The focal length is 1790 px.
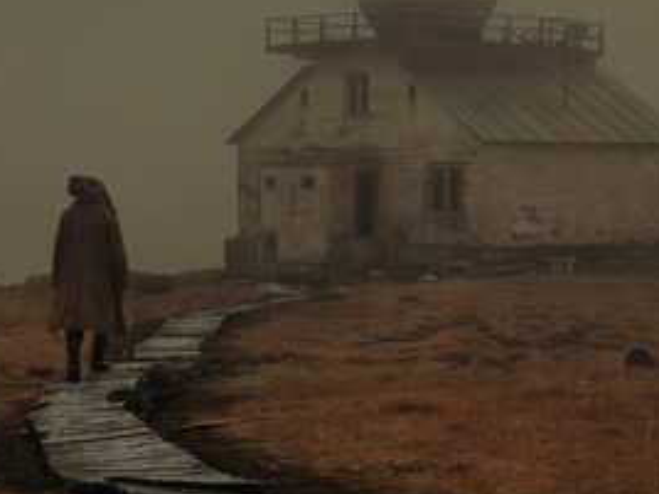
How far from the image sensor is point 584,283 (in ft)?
147

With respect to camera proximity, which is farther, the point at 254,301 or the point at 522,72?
the point at 522,72

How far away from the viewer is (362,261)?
52.9 metres

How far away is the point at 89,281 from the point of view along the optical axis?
73.1 feet

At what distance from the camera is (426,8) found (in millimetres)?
54662

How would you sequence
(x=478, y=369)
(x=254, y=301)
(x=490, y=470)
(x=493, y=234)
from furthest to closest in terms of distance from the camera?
(x=493, y=234)
(x=254, y=301)
(x=478, y=369)
(x=490, y=470)

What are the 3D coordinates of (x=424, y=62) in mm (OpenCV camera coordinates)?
(2896, -5647, 54744)

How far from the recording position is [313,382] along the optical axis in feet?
78.6

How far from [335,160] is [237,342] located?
24.1 m

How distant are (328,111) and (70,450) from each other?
39920 millimetres

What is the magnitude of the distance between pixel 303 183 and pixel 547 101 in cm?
846

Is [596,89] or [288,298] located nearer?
[288,298]

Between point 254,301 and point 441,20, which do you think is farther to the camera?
point 441,20

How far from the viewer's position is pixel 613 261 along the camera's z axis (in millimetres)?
54261

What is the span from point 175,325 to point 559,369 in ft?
26.5

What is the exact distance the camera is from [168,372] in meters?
23.1

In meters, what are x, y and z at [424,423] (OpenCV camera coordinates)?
(1.00, 1.87, 18.94)

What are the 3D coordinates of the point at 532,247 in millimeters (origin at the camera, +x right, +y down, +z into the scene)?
(5950, -2, 52668)

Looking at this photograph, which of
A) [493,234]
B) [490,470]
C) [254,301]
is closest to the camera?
[490,470]

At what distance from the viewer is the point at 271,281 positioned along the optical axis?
167ft

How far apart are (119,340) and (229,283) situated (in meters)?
20.4

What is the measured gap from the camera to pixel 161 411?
2099 cm

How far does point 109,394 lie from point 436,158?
32.9 m
